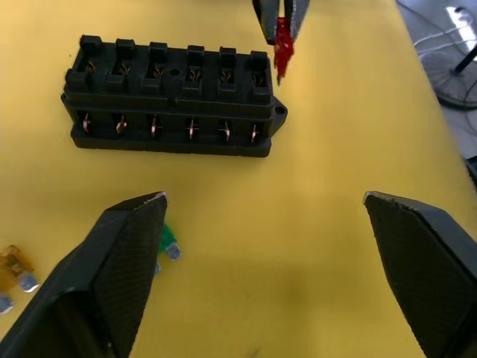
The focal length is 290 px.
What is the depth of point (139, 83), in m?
0.13
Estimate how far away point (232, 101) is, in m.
0.13
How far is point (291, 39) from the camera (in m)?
0.10
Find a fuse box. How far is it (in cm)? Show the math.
Position in the image: (173, 96)
Edges: (62, 89), (286, 109)
Span in the image = sqrt((286 - 62)**2 + (109 - 89)**2) = 225 px
Actual span ~ 10.6 cm
Distance from the camera = focal length * actual span / span in the image = 290 * 10.6 / 225 = 13.7 cm
